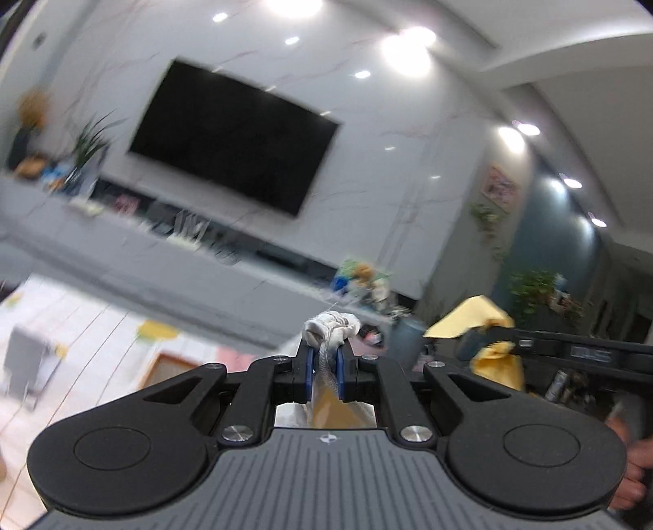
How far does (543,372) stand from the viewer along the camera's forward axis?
2789 mm

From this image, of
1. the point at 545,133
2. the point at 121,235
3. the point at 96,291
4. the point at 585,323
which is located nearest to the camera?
the point at 96,291

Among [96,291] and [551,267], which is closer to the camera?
[96,291]

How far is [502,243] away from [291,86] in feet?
7.271

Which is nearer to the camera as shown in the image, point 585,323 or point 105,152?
point 105,152

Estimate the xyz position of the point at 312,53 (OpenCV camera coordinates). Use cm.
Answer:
(-11.6, -146.7, 166.8)

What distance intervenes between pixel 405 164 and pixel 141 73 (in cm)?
196.9

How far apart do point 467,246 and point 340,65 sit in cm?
173.9

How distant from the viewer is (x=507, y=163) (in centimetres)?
230.3

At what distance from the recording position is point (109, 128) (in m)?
1.446

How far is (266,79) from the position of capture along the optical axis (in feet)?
5.415

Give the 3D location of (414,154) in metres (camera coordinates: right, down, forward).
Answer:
(0.617, -0.852, 2.051)

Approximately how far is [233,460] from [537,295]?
322.0 cm

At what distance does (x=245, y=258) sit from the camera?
6.303 feet

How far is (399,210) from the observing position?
2.136 metres

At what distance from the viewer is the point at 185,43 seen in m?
1.422

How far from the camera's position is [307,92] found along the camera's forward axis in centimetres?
174.4

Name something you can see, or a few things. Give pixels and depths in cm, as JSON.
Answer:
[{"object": "orange box", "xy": [167, 369], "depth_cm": 33.4}]
